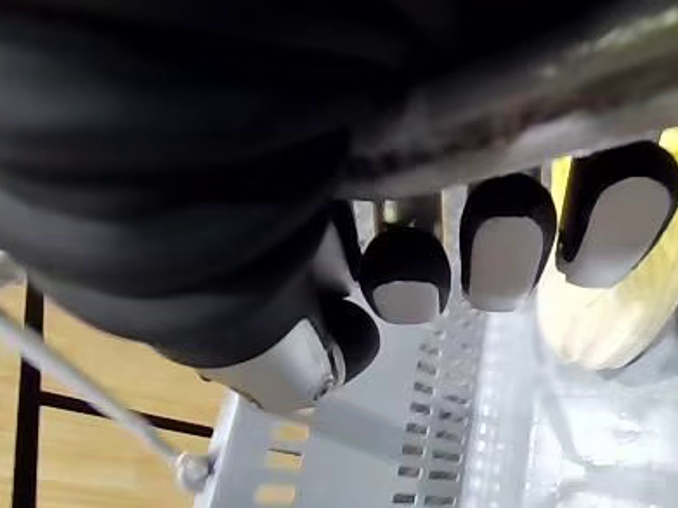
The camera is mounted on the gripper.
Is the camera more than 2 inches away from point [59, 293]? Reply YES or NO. YES
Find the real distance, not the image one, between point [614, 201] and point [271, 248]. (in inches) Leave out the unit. 2
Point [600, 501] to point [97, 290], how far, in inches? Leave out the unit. 11
